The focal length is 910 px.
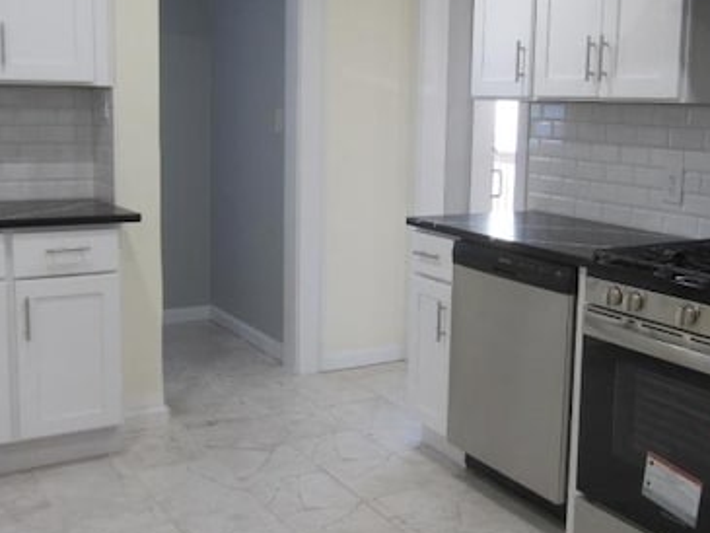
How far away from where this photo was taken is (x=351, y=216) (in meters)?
4.71

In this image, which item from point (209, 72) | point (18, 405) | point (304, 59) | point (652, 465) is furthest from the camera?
point (209, 72)

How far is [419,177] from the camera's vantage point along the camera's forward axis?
4779 millimetres

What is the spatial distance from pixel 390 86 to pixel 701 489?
2862mm

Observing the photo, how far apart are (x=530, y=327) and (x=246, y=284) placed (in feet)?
8.80

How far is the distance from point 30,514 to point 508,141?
2.96m

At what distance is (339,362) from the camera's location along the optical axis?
4.82m

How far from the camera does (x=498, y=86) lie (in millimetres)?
3549

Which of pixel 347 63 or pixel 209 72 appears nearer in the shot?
pixel 347 63

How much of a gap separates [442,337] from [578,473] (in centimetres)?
83

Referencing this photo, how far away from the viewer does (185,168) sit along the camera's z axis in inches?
222

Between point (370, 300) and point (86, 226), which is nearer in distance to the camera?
point (86, 226)

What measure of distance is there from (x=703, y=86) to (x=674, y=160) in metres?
0.42

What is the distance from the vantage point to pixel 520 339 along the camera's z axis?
9.91 feet

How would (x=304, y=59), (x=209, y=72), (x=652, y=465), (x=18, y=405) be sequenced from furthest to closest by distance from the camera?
(x=209, y=72), (x=304, y=59), (x=18, y=405), (x=652, y=465)

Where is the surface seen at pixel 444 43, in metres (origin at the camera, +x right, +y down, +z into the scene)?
(0.46, -1.16, 4.66)

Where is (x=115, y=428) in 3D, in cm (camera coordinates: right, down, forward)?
(-94, 64, 372)

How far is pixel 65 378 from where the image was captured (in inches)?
139

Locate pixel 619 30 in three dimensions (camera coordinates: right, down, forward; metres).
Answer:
(0.89, -0.79, 2.99)

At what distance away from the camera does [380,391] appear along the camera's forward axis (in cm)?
447

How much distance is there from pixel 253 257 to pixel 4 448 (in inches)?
78.5

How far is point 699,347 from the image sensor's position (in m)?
2.32

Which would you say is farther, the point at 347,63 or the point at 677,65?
the point at 347,63
